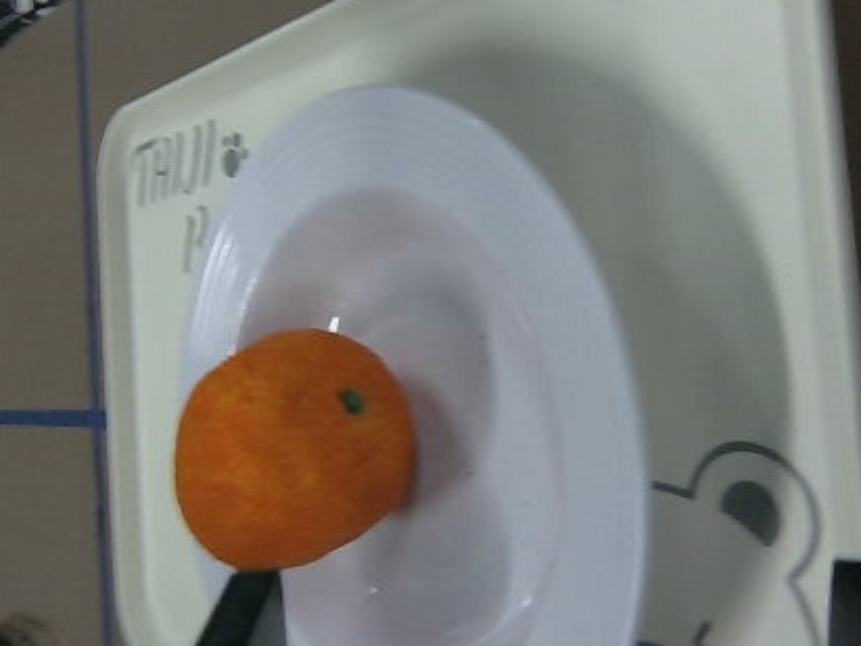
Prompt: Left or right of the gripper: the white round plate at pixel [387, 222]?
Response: Left

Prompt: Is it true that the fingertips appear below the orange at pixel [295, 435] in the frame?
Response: Yes

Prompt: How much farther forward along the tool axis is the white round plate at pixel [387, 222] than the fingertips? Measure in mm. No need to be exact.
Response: 138 mm

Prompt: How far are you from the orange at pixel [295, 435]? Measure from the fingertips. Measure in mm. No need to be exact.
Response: 129 mm

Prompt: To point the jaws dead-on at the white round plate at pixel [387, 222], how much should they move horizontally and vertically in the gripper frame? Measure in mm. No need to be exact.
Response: Left 40 mm, then up 52 mm

